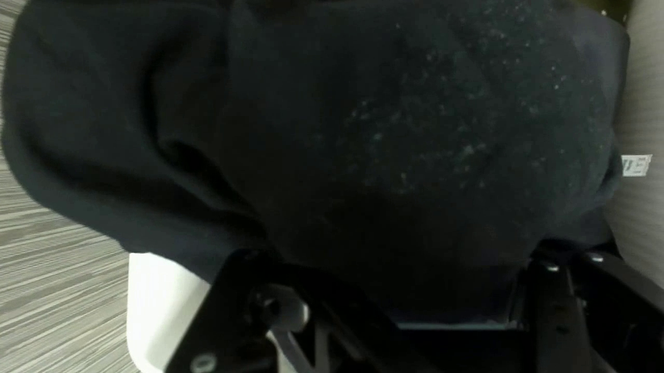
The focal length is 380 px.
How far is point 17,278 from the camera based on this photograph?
371 millimetres

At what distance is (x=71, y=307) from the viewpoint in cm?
43.8

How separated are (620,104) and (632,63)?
2.4 centimetres

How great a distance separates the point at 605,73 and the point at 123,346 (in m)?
0.620

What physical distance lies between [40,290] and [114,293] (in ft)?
0.363

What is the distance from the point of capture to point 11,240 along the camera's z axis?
35.9 cm

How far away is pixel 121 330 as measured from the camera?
526 millimetres

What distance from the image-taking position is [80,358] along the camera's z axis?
460 mm

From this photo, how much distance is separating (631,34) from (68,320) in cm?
57.5

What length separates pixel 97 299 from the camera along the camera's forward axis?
1.552 ft

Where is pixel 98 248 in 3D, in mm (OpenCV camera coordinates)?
(-287, 73, 464)

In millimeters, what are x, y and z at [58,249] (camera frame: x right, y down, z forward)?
(-296, 66, 409)

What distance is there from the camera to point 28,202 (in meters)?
0.371

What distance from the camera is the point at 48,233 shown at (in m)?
0.396

